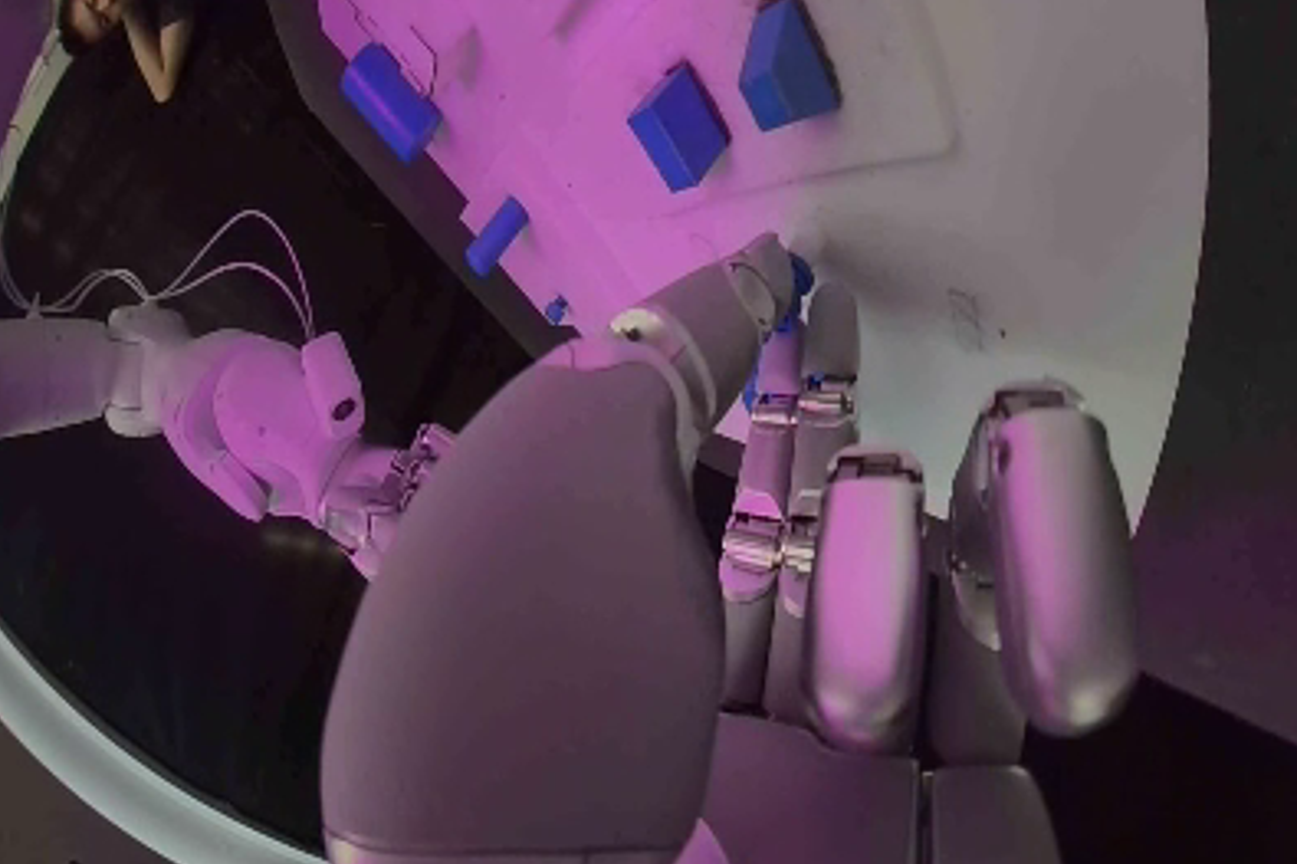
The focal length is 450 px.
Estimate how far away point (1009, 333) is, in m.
0.102
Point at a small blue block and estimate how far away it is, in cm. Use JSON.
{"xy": [674, 123], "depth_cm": 10.0}
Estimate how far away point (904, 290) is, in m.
0.120
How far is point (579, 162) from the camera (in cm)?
17.6
